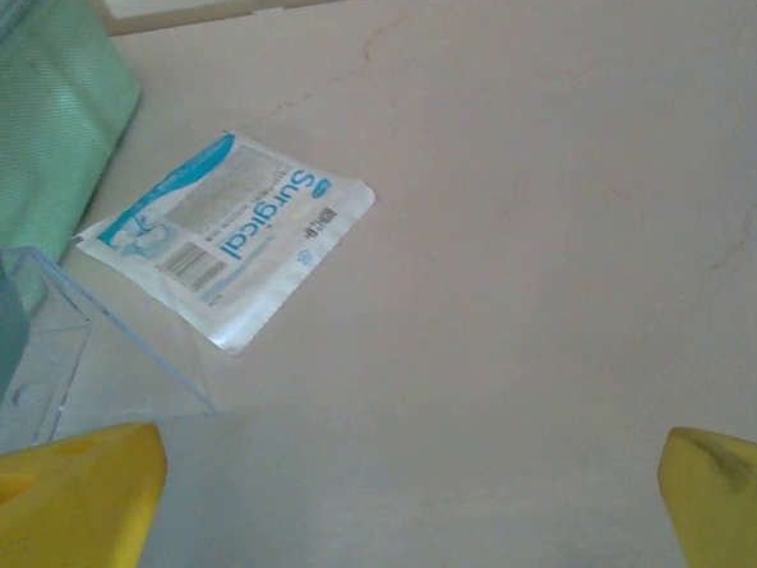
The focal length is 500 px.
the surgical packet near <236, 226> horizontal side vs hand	left
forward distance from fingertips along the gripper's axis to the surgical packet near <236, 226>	0.152 m
